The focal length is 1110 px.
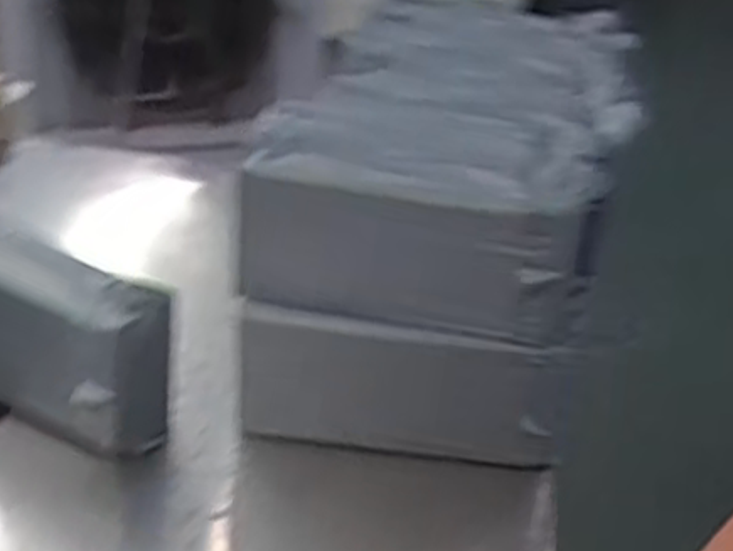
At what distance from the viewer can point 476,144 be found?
1062 millimetres

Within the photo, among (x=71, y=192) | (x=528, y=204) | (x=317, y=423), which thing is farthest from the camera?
(x=71, y=192)

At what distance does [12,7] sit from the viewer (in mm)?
2505

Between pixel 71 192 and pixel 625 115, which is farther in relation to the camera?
pixel 71 192

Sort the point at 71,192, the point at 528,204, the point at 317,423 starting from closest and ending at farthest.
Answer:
1. the point at 528,204
2. the point at 317,423
3. the point at 71,192

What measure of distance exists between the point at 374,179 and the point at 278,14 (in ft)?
5.439

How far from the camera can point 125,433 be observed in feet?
3.341

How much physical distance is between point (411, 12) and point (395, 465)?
26.46 inches

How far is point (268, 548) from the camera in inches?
42.78

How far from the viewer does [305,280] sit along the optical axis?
1.001m

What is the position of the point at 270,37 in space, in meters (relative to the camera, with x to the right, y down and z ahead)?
(-0.225, -0.556, 2.629)

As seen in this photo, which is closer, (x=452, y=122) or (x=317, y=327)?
(x=317, y=327)

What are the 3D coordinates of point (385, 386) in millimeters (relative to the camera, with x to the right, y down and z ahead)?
(17, 105, 1038)

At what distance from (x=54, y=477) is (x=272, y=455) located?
0.216m

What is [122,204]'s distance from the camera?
1.776m

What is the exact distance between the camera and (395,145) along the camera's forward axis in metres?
1.025

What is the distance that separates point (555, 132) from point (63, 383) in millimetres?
535

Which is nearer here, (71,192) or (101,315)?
(101,315)

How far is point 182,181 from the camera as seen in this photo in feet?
5.829

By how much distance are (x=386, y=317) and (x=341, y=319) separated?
4.2 centimetres

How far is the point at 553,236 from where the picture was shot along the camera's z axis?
0.950 m

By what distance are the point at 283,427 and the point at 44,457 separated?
0.237m

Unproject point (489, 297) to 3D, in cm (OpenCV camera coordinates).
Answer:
(11.0, 2.0, 98.8)
